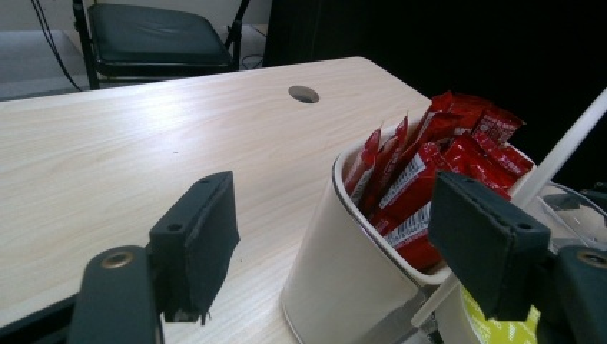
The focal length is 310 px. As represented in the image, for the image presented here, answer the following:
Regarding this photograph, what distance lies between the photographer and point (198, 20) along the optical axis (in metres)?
1.074

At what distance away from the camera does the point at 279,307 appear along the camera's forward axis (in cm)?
23.3

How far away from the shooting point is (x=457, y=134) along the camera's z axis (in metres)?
0.200

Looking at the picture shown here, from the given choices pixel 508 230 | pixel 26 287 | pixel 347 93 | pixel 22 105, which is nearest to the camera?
pixel 508 230

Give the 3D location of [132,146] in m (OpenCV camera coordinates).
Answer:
(-0.168, -0.024, 0.306)

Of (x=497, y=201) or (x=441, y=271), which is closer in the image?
(x=497, y=201)

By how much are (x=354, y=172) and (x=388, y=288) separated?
5.2cm

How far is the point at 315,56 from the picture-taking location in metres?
1.380

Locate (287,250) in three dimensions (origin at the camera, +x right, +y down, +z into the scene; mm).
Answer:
(-13, 69, 271)

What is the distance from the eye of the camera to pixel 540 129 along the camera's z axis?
0.732 m

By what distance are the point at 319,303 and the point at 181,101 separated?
30.2cm

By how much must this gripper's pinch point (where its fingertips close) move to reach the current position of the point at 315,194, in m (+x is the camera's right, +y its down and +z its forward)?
(0.004, 0.017, 0.216)

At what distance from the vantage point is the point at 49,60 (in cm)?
117.6

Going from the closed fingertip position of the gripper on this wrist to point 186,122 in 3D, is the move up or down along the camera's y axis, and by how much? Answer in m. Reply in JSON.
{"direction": "up", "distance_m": 0.062}

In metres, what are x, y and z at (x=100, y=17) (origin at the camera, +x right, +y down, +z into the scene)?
(-0.595, -0.454, 0.908)

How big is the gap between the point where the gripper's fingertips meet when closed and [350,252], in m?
0.045

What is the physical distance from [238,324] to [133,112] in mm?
256

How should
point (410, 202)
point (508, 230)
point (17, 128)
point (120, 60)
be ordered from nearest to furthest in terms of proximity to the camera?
point (508, 230)
point (410, 202)
point (17, 128)
point (120, 60)

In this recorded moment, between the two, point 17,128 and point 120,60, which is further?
point 120,60

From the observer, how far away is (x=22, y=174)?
254mm

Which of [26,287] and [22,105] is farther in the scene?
[22,105]

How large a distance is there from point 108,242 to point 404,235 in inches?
8.47

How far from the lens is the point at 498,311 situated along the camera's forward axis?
0.068 metres

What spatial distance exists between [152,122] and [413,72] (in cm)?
87.0

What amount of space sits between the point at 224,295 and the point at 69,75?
1235 mm

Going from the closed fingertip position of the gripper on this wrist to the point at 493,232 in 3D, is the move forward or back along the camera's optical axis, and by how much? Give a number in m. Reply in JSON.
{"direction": "back", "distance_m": 0.044}

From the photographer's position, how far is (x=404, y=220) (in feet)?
0.526
